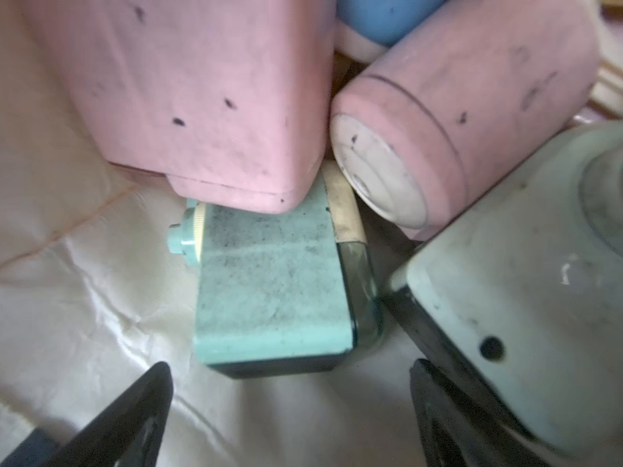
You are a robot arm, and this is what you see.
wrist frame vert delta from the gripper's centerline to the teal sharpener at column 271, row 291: Up: 3 cm
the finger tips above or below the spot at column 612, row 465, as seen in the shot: Above
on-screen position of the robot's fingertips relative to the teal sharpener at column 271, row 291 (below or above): Below
